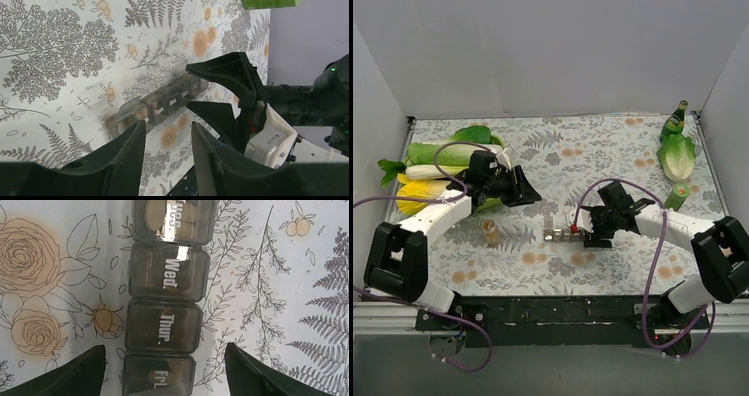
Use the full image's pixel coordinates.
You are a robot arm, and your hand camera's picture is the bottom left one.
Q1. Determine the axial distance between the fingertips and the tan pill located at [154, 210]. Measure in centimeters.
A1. I'd say 4 centimeters.

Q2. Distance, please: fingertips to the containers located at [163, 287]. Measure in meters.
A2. 0.04 meters from the fingertips.

